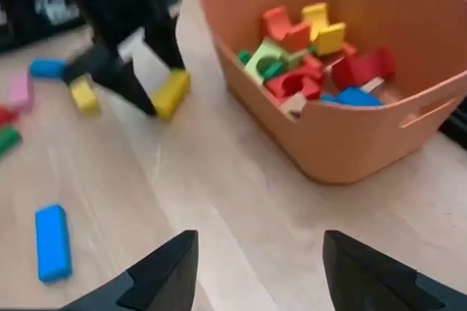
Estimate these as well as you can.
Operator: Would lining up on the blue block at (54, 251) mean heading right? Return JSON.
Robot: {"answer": false}
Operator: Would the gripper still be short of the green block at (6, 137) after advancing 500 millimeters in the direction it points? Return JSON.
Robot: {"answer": false}
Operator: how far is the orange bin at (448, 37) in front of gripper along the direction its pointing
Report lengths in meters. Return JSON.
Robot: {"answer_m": 0.241}
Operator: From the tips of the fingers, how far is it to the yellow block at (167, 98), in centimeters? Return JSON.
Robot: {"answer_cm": 32.3}
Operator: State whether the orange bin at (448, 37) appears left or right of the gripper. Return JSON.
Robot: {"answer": "right"}
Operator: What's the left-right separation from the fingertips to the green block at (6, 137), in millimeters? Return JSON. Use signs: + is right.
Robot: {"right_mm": -282}
